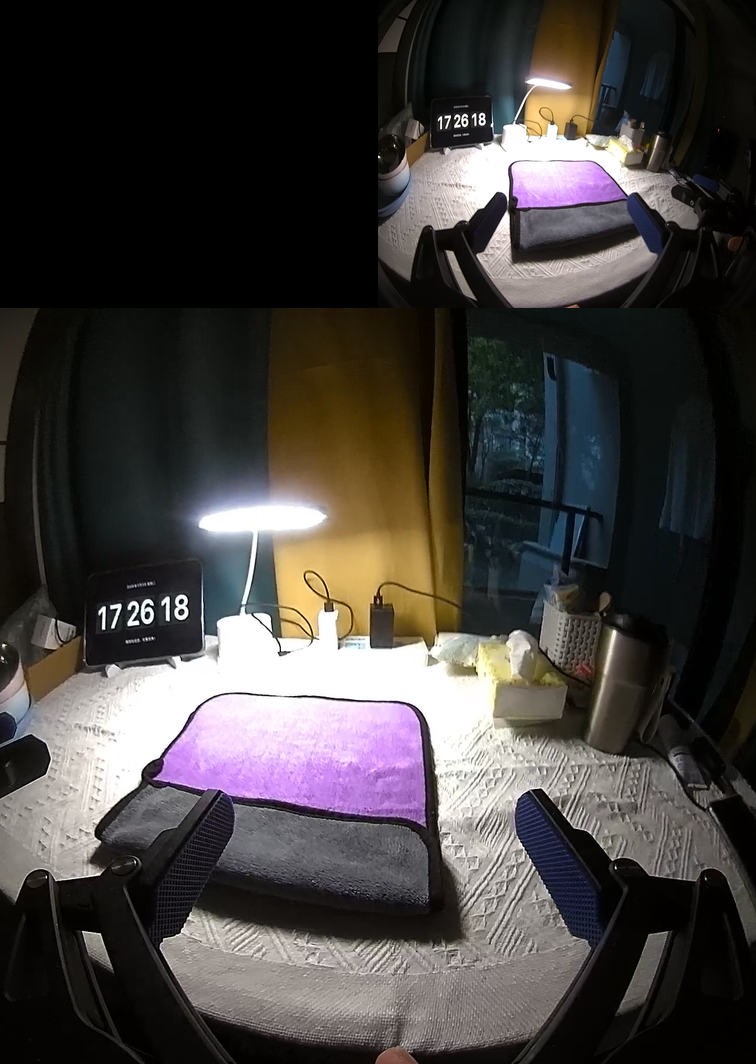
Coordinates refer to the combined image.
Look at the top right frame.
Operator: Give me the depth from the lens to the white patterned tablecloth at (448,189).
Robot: 25.0 cm
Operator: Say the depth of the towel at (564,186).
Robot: 36.1 cm
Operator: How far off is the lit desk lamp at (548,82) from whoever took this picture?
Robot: 35.8 cm
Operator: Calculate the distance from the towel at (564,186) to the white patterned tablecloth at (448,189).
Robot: 29.4 cm
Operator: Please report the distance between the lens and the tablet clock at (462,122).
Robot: 40.6 cm
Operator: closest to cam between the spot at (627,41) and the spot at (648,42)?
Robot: The spot at (648,42)
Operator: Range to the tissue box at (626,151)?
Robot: 48.1 cm
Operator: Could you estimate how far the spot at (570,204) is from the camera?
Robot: 31.1 cm
